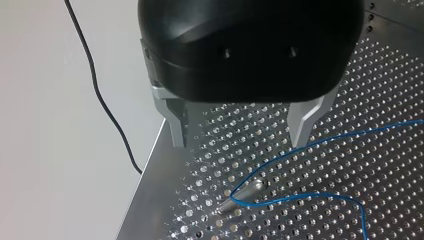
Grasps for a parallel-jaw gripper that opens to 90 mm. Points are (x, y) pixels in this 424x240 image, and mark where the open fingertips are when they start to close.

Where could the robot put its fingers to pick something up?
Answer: [[234, 205], [270, 180]]

